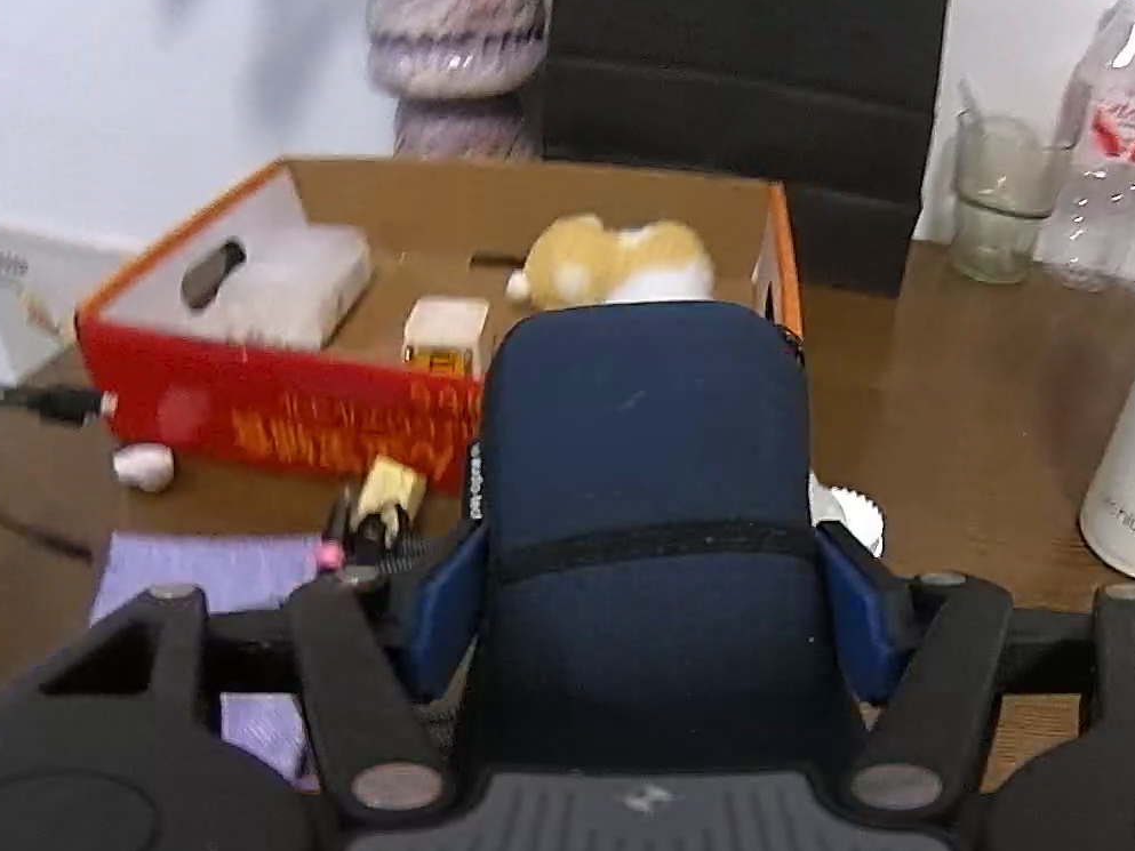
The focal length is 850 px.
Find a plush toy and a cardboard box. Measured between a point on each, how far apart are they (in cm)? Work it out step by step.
Plush toy: at (576, 263), depth ≈ 45.3 cm
Cardboard box: at (449, 227), depth ≈ 53.0 cm
Difference in the image plane ≈ 9.4 cm
Depth difference = 53.0 - 45.3 = 7.7 cm
Straight-line distance = sqrt(difference in the image plane^2 + depth difference^2) = sqrt(9.4^2 + 7.7^2) = 12.2 cm
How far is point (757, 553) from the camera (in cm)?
11.3
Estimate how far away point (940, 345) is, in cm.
48.7
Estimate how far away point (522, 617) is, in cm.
11.0
